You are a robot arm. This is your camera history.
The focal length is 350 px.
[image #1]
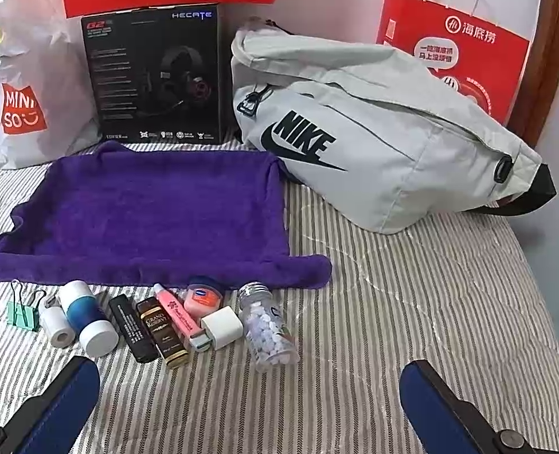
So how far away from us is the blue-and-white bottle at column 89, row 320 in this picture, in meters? Roughly 0.275 m from the viewpoint.
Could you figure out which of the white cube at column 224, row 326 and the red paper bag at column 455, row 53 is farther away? The red paper bag lies farther out.
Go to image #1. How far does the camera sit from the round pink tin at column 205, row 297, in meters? 0.322 m from the camera.
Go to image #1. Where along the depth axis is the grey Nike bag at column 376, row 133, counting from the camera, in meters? I'd say 0.370 m.
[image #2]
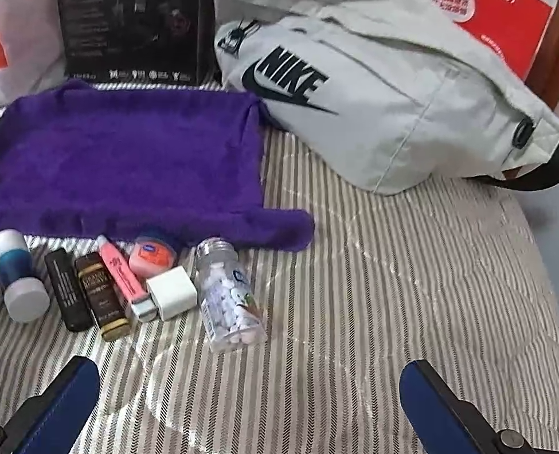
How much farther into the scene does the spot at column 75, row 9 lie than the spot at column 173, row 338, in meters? I'd say 0.127 m.
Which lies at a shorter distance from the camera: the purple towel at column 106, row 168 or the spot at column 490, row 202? The purple towel at column 106, row 168 sits closer.
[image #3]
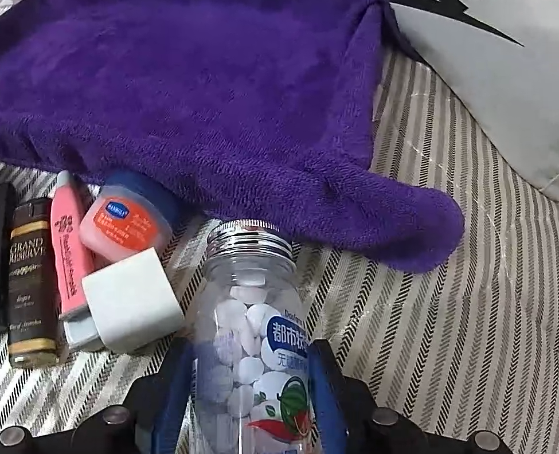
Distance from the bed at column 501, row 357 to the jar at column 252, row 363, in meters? Just about 0.114 m.
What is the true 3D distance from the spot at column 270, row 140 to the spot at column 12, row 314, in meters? The distance is about 0.140 m.
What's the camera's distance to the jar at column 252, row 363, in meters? Around 0.087 m.
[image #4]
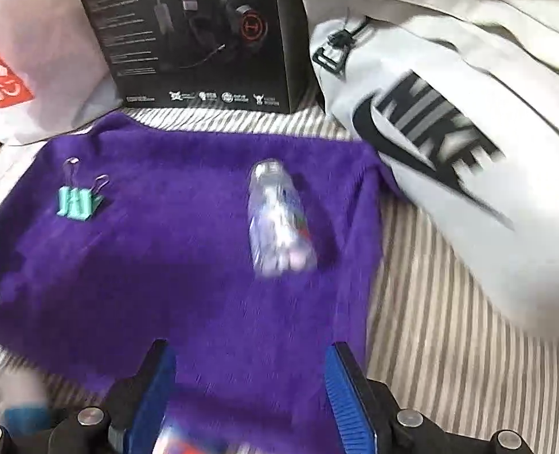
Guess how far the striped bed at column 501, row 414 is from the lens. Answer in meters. It's about 0.160 m away.
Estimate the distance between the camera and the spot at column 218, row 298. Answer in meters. About 0.222 m.
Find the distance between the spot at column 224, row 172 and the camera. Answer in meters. Depth: 0.285 m.
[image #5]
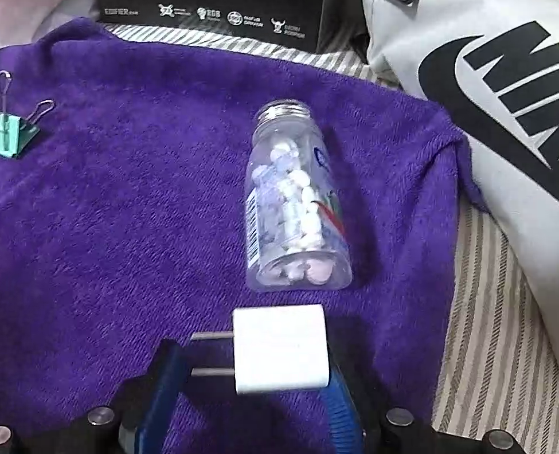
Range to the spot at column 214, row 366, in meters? Estimated at 0.118 m.
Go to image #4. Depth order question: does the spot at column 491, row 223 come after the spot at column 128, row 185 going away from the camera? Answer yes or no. no
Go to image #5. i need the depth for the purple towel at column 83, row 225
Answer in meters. Somewhere near 0.146 m.
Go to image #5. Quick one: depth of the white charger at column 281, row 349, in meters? The white charger at column 281, row 349 sits about 0.099 m away.
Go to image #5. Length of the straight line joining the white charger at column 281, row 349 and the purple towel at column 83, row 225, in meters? Roughly 0.110 m in a straight line.
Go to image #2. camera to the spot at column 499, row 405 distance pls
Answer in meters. 0.229 m from the camera.
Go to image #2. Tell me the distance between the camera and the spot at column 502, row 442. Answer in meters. 0.060 m.
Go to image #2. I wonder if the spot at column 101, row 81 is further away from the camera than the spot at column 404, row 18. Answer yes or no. yes
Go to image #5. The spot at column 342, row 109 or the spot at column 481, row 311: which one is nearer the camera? The spot at column 481, row 311 is in front.
